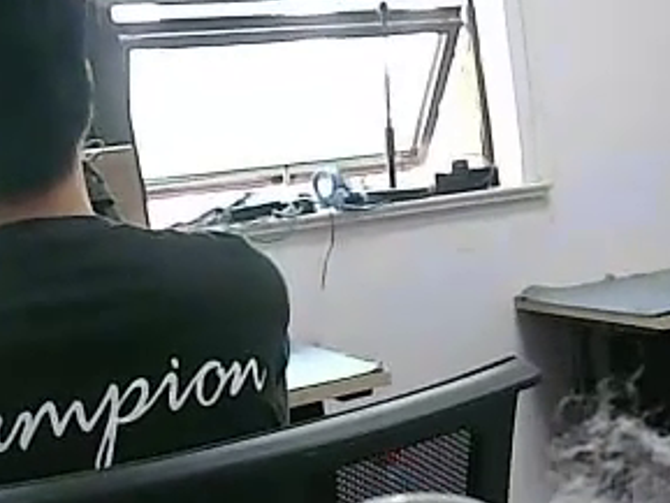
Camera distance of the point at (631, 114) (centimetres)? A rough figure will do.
approximately 252 centimetres

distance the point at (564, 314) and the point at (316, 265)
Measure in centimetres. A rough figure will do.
approximately 56 centimetres

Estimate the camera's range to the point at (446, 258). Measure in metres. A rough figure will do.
approximately 2.42 metres

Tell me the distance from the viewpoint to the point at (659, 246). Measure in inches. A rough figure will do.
approximately 100 inches

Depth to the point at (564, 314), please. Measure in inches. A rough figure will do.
approximately 89 inches

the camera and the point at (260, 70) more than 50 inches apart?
yep

